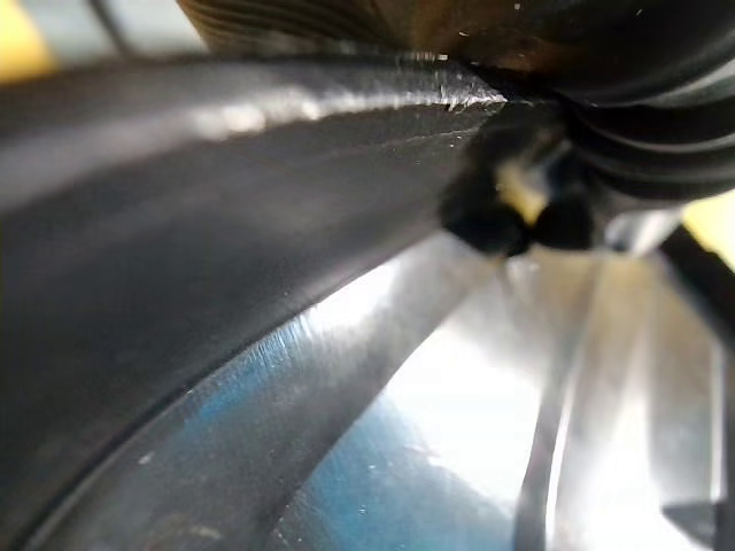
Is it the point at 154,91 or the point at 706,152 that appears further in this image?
the point at 706,152

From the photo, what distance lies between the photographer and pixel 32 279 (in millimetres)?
71

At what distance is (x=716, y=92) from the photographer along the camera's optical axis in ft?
0.204

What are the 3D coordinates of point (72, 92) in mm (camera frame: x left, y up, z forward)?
(28, 18, 32)

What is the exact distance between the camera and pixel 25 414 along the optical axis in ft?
0.282

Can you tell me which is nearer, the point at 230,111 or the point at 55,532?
the point at 230,111

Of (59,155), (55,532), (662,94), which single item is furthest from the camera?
(55,532)

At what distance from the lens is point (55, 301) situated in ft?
0.256

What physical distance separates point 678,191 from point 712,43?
4.2 cm

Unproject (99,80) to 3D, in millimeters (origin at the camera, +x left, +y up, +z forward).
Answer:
(27, 20, 33)

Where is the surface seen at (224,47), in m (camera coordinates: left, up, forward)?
(0.017, 0.028, 0.039)

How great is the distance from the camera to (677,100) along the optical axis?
0.184 ft

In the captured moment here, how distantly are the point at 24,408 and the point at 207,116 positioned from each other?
0.316 feet

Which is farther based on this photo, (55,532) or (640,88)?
(55,532)

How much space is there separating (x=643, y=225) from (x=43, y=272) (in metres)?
0.145

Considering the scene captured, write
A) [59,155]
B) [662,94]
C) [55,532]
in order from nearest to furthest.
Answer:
1. [59,155]
2. [662,94]
3. [55,532]

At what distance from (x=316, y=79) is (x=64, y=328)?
8.5 centimetres

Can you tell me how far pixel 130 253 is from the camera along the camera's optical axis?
0.277ft

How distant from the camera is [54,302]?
0.255 ft

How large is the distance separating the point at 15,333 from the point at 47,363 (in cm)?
1.4

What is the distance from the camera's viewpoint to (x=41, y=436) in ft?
0.303

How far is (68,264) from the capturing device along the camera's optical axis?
0.076m
